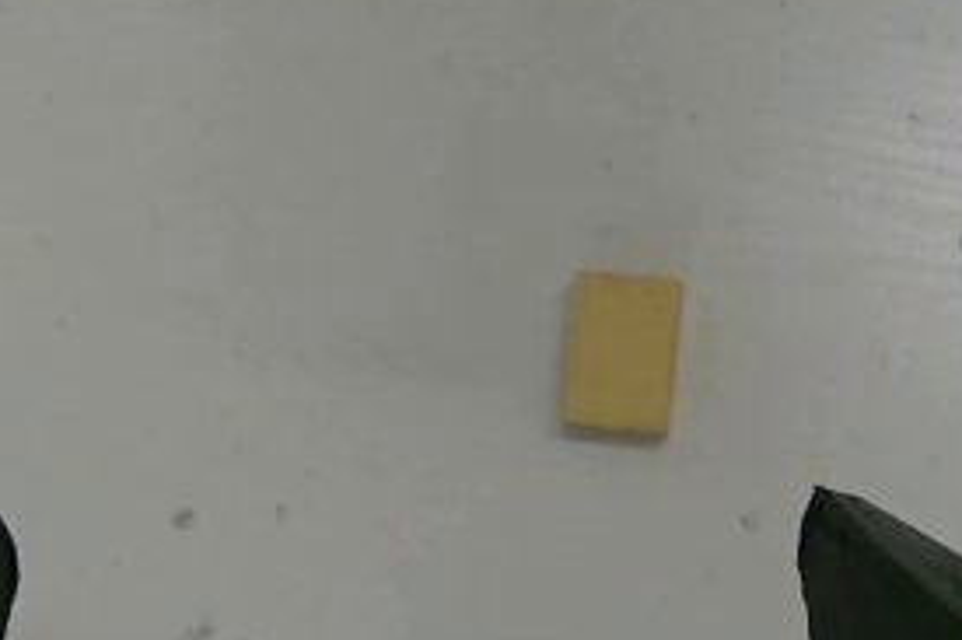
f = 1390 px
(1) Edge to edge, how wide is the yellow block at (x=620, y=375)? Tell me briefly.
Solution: 0.023 meters, roughly.
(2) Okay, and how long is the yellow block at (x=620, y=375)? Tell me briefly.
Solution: Around 0.033 meters long.
